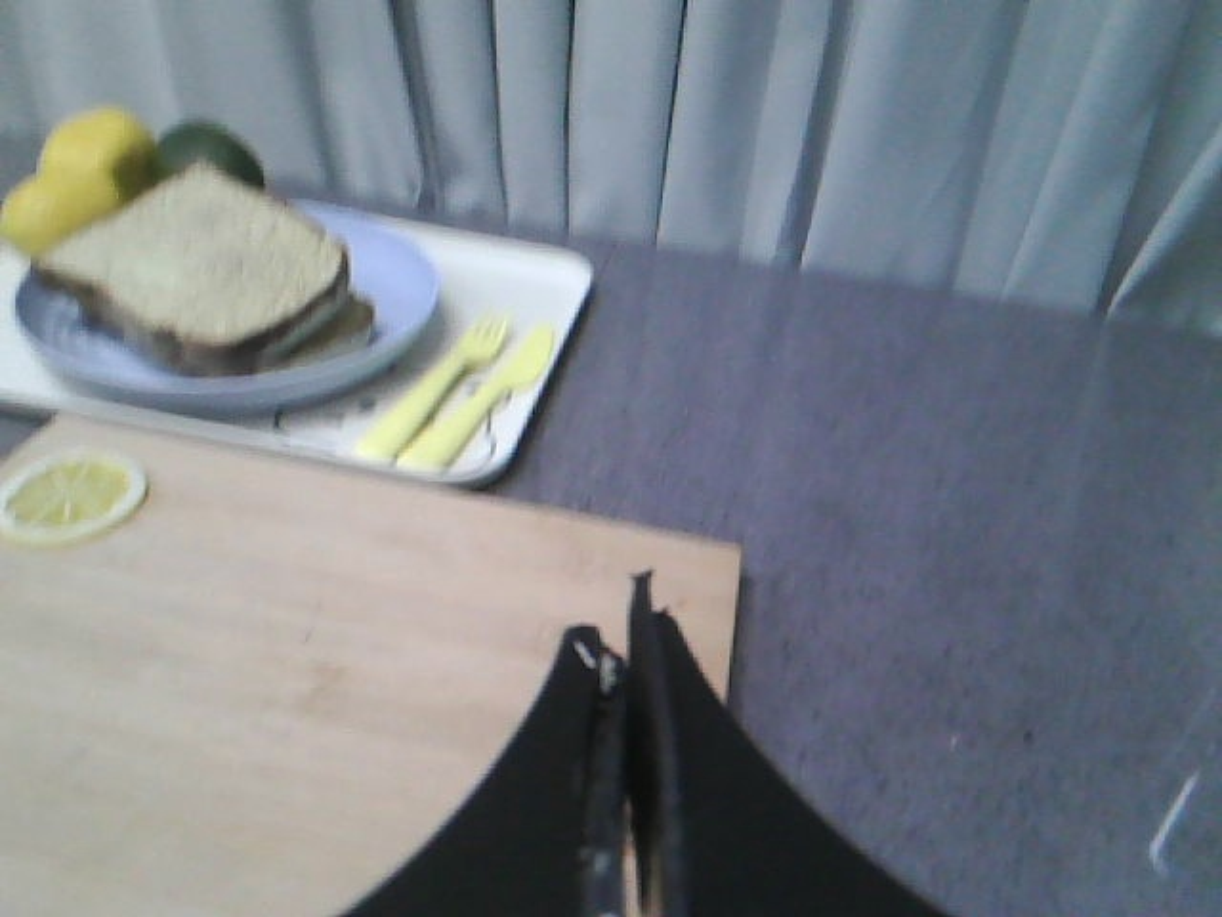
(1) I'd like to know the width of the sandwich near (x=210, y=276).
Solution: Looks like 0.154 m.
